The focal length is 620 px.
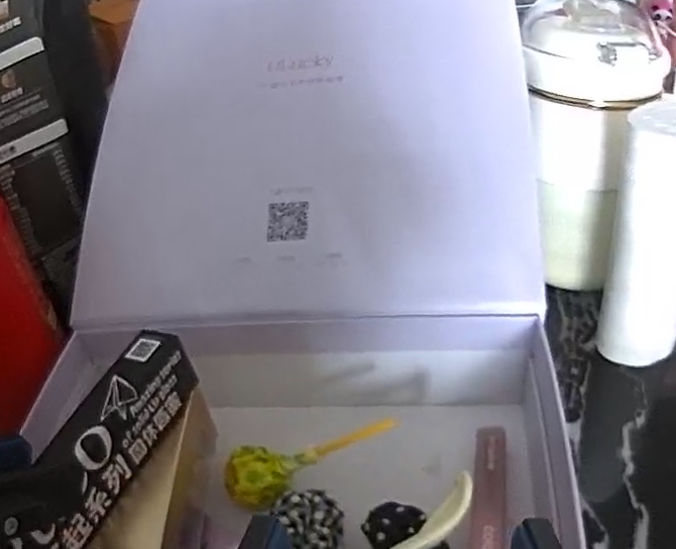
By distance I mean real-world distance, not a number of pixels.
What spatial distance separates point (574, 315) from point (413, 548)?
19.2 centimetres

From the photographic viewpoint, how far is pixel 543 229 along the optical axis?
323mm

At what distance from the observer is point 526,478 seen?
0.246 metres

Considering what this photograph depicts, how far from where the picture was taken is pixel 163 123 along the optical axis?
0.316 metres

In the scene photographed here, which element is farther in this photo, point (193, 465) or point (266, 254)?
point (266, 254)

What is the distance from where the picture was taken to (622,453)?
0.255 meters

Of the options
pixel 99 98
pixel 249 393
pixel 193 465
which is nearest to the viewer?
pixel 193 465

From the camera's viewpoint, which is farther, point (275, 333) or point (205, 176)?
point (205, 176)

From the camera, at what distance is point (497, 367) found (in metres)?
0.268

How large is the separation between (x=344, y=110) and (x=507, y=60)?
0.084m

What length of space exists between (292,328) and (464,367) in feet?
0.258

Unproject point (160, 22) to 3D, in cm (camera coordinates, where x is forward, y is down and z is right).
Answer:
(34.4, -15.3, -10.8)

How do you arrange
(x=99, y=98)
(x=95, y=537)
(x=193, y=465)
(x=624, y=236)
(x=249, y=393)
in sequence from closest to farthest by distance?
(x=95, y=537) → (x=193, y=465) → (x=624, y=236) → (x=249, y=393) → (x=99, y=98)

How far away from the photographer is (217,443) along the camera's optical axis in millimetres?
288

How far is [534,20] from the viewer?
29.4 centimetres

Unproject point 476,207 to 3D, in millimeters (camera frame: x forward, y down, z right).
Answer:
(268, -30, 60)

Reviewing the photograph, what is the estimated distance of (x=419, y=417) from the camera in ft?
0.931

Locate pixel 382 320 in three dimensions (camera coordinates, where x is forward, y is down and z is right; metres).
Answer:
(0.262, 0.019, 0.019)

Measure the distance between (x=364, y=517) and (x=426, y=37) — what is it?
233 millimetres

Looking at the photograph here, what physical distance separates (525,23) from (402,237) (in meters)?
0.142

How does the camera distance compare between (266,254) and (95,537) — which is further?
(266,254)

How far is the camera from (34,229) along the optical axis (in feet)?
1.067

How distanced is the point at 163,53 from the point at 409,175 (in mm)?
166
